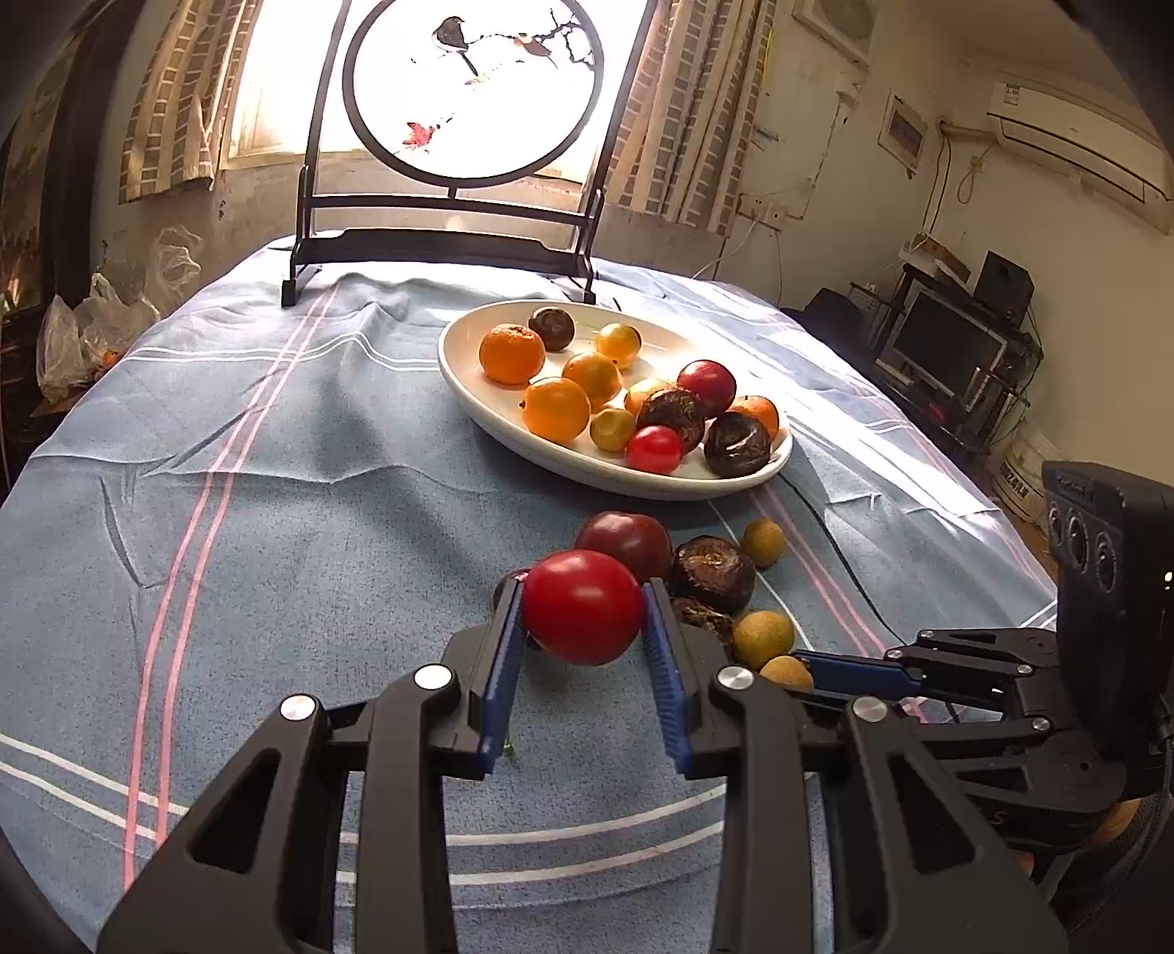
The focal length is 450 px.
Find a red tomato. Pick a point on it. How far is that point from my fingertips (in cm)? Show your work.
Where the fingertips would meet: at (581, 599), depth ≈ 13.1 cm
Red tomato: at (580, 597), depth ≈ 10.6 cm
Ahead = object depth - fingertip depth = 10.6 - 13.1 = -2.5 cm
Right of the fingertips ≈ 0.0 cm
Down from the fingertips ≈ -0.7 cm
Distance = sqrt(ahead^2 + right^2 + down^2) = sqrt((-2.5)^2 + 0.0^2 + (-0.7)^2) = 2.6 cm
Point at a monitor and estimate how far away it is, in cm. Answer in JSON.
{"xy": [947, 346], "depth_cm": 114.1}
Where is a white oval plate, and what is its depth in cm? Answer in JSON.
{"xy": [666, 352], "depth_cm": 40.1}
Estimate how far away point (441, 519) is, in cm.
19.1
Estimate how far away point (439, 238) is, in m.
0.451
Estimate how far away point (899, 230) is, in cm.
127.3
